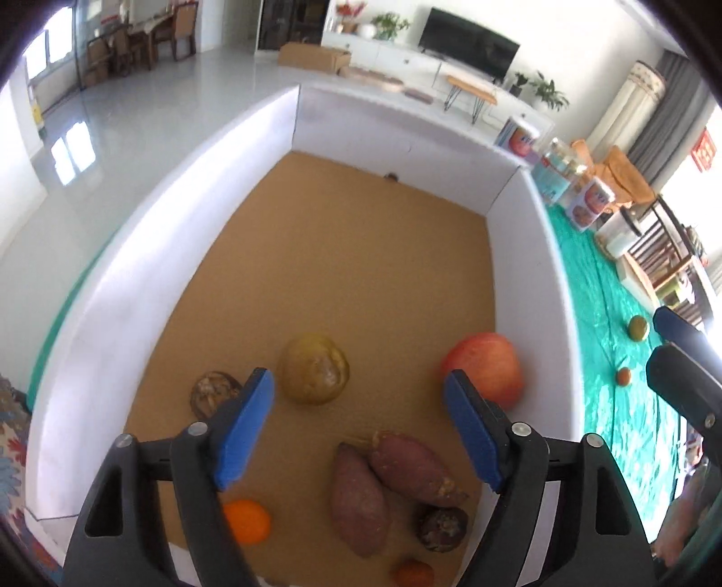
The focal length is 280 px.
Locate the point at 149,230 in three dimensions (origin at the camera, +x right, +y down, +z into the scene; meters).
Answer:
(-0.137, -0.045, 0.141)

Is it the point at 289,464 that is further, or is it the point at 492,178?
the point at 492,178

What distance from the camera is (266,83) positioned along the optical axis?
1680 millimetres

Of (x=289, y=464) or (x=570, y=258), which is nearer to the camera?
(x=289, y=464)

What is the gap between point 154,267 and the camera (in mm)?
160

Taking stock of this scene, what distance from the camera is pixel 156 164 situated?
1070mm

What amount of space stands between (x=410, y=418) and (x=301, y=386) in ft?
0.301

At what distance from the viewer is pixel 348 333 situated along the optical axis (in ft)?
0.730

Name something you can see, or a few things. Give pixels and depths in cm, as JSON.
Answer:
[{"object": "red apple", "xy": [485, 368], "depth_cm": 17.2}, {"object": "white-walled box", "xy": [528, 252], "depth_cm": 22.6}, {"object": "brown-green pear", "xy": [315, 368], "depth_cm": 16.4}]

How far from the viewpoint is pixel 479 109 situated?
1.940 m

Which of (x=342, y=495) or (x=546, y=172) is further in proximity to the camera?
(x=546, y=172)

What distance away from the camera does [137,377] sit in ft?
0.528

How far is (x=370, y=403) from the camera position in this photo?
0.653 feet

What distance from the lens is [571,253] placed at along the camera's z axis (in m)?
0.386

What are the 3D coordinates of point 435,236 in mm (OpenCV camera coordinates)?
(88, -70, 299)

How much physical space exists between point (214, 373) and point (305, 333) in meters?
0.078

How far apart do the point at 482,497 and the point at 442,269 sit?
0.223 metres

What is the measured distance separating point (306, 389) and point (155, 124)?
2124 mm
